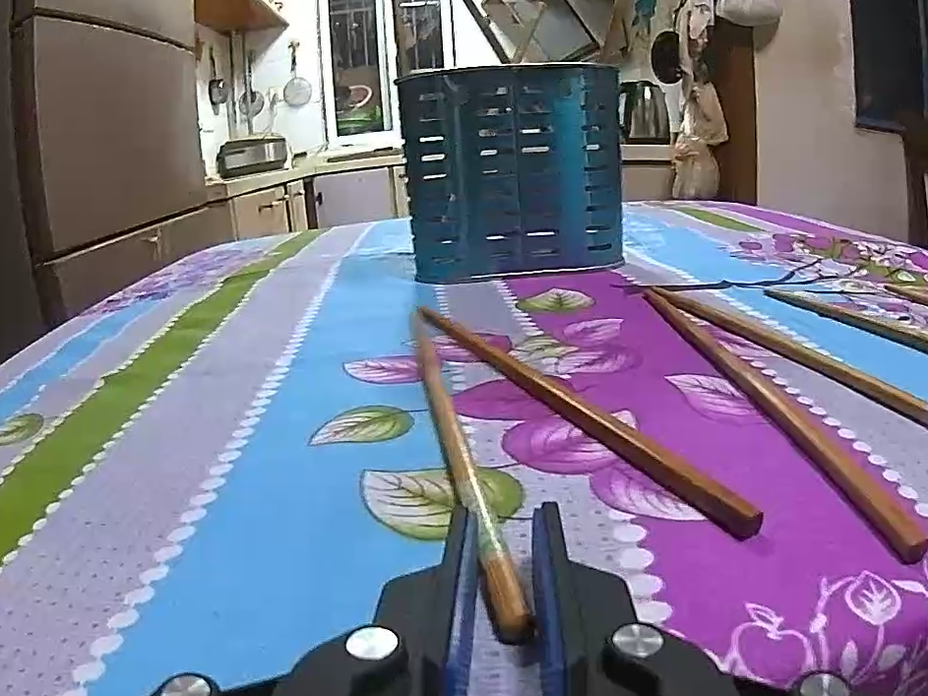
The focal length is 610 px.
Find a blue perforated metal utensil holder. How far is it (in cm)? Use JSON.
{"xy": [511, 151], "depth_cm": 36.4}
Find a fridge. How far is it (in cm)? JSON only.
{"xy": [51, 177], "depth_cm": 60.4}
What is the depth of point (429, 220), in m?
0.383
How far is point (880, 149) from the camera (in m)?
1.423
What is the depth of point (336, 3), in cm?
293.7
